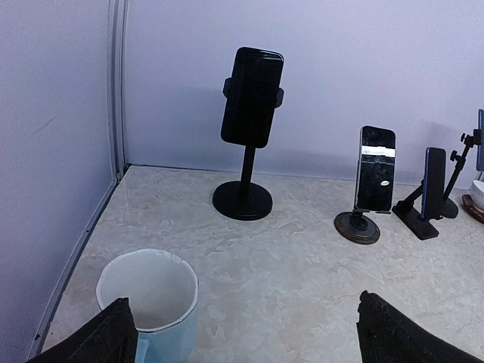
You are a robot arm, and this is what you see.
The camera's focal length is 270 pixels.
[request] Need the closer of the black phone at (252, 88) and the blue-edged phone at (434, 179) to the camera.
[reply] The closer one is the black phone.
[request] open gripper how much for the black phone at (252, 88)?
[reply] About 7.2 cm, judging by the image.
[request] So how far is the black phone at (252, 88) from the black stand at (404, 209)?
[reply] Just about 43.9 cm.
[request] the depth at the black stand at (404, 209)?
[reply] Roughly 53.4 cm.
